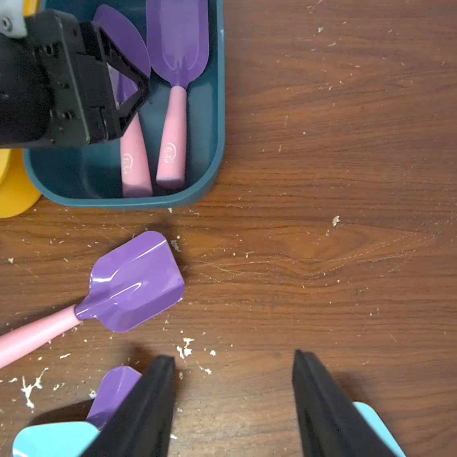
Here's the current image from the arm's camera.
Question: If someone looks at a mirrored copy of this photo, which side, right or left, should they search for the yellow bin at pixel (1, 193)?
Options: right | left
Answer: right

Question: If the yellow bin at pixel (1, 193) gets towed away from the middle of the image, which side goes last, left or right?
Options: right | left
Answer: right

